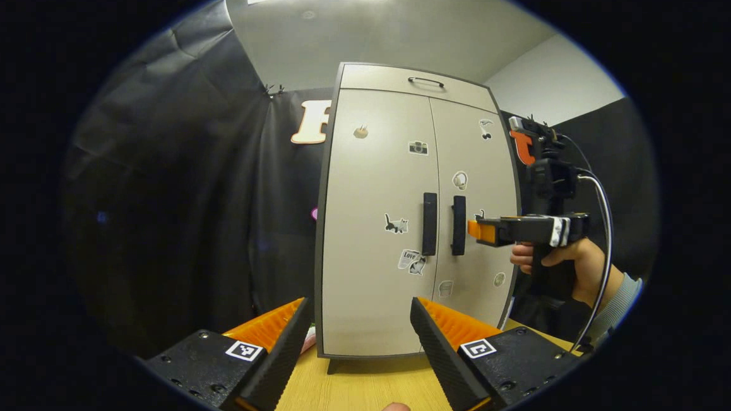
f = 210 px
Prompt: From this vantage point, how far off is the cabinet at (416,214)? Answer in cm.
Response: About 40.7 cm

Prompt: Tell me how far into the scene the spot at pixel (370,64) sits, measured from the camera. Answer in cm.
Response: About 46.3 cm

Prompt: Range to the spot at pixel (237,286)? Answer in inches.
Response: About 25.7 in

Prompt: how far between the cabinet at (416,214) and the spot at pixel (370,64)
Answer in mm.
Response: About 512 mm

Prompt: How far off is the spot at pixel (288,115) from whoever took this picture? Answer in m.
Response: About 0.846 m

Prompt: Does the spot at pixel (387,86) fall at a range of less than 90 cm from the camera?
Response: Yes

